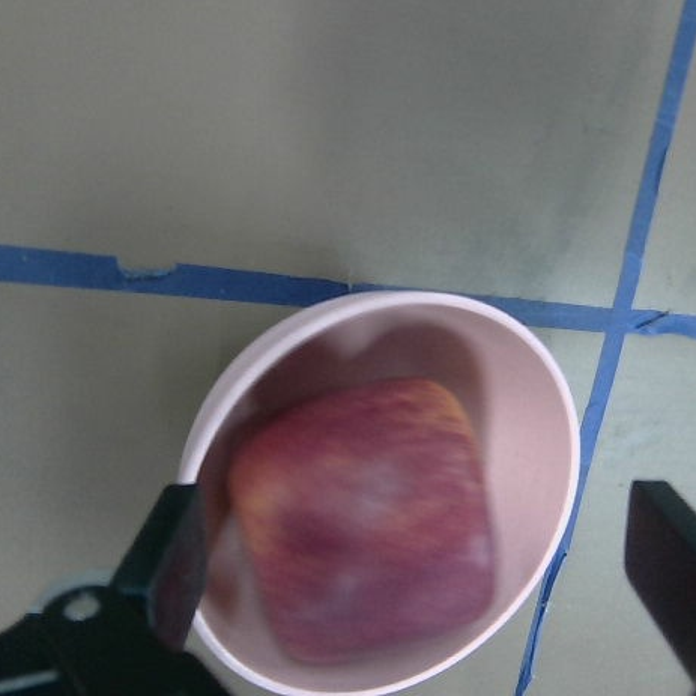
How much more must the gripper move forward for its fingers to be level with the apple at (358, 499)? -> 0.018 m.
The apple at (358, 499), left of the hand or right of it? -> Left!
